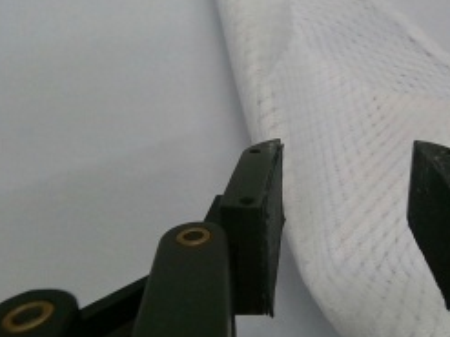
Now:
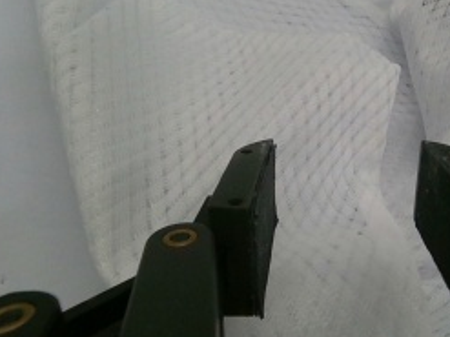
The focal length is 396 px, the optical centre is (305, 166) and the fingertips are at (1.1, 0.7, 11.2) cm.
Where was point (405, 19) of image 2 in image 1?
out of view
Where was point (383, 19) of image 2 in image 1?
out of view
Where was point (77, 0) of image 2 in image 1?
[269, 50]
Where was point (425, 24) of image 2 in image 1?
out of view
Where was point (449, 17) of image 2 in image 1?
out of view
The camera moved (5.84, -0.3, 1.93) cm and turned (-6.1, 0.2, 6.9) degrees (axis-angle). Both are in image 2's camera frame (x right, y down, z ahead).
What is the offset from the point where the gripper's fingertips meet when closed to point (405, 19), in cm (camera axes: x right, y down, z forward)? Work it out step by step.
Match in image 1: out of view, so can't triangulate
Depth ≈ 21.4 cm
Right of the camera = (x − centre x) × depth ÷ focal length = (405 − 305) × 21.4 ÷ 396 = 5.4 cm
Down from the camera = (y − centre y) × depth ÷ focal length = (19 − 166) × 21.4 ÷ 396 = -7.9 cm
From the fingertips = (right, down, depth) − fingertips = (5.4, -7.9, 21.4) − (1.1, 0.7, 11.2) = (4.3, -8.6, 10.2) cm
Between the fingers? no
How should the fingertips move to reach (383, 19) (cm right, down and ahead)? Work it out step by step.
Match in image 1: out of view, so can't triangulate
Depth ≈ 22.4 cm
Right of the camera = (x − centre x) × depth ÷ focal length = (383 − 305) × 22.4 ÷ 396 = 4.4 cm
Down from the camera = (y − centre y) × depth ÷ focal length = (19 − 166) × 22.4 ÷ 396 = -8.3 cm
From the fingertips = (right, down, depth) − fingertips = (4.4, -8.3, 22.4) − (1.1, 0.7, 11.2) = (3.3, -9.0, 11.2) cm
Between the fingers? no
